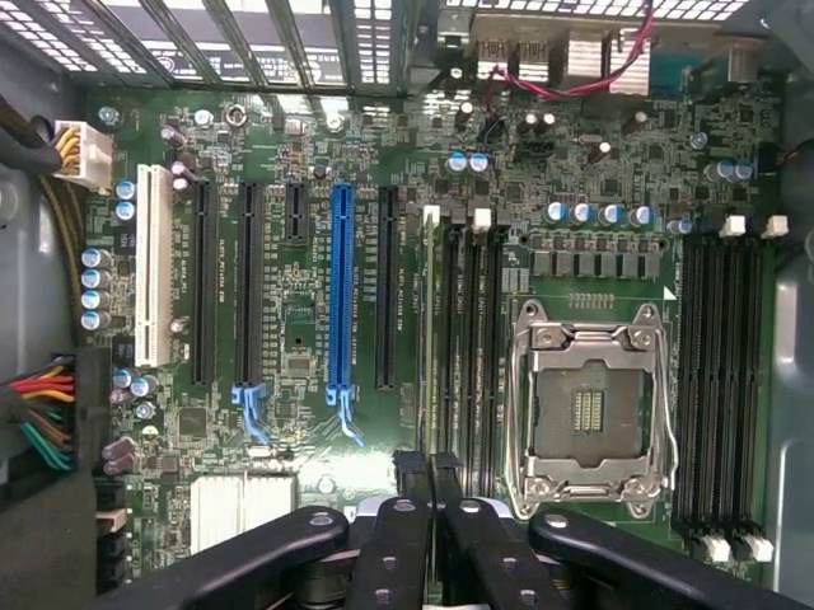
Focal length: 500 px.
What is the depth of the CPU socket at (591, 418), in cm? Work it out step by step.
True size ≈ 8.3 cm
Edge pixels: (591, 323), (591, 500)
Size in the image = 500 - 323 = 177 px
Distance from the camera = focal length · true size / size in the image = 500 · 8.3 / 177 = 23.4 cm
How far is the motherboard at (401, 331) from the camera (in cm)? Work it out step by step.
True size ≈ 32.1 cm
Edge pixels: (89, 331), (770, 332)
Size in the image = √((770 - 89)² + (332 - 331)²) = 681 px
Distance from the camera = focal length · true size / size in the image = 500 · 32.1 / 681 = 23.6 cm
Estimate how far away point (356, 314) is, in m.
0.23
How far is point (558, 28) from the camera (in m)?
0.20
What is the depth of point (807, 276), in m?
0.23
